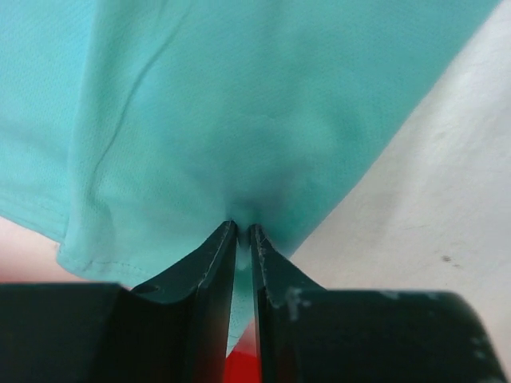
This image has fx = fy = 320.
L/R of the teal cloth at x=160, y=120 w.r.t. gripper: left
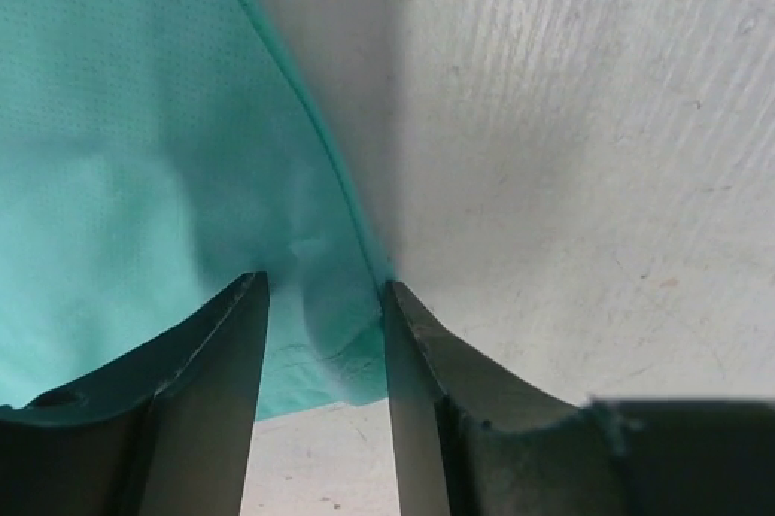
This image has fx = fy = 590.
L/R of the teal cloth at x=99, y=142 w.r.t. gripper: left
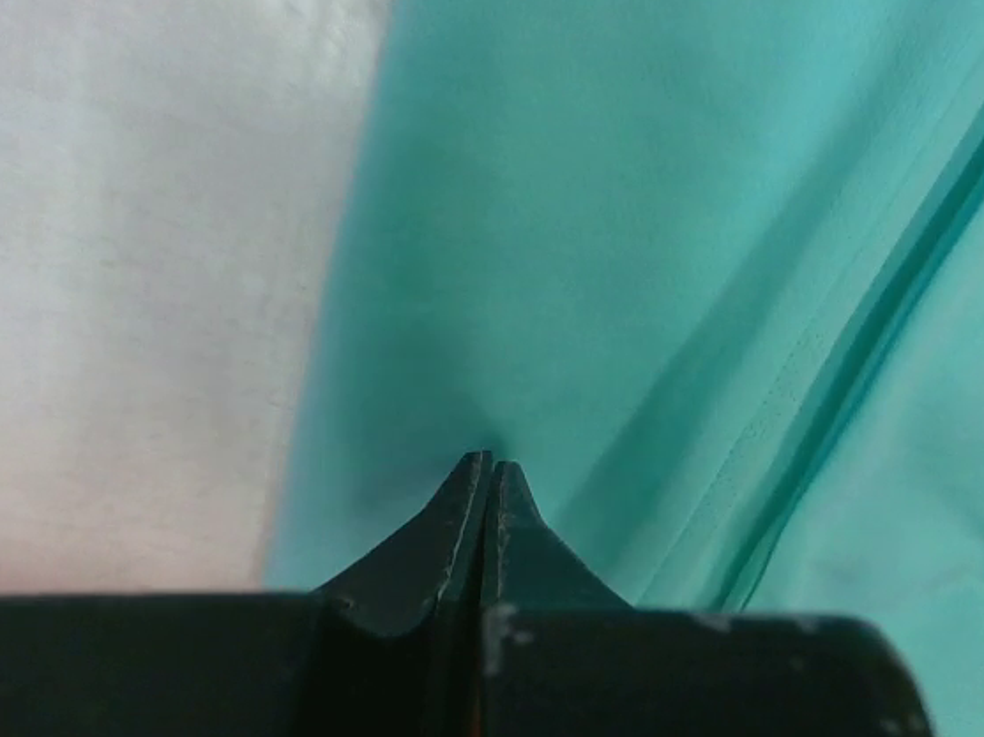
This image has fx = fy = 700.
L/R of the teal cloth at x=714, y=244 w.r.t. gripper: right
